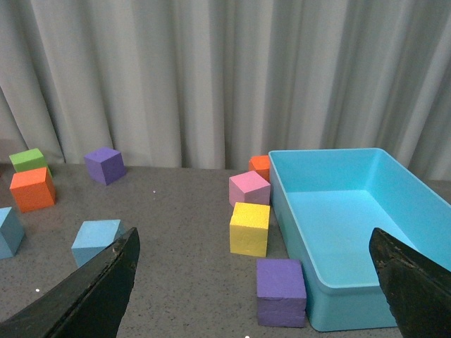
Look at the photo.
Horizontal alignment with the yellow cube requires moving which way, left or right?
right

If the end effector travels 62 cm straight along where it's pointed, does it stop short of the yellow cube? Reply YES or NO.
NO

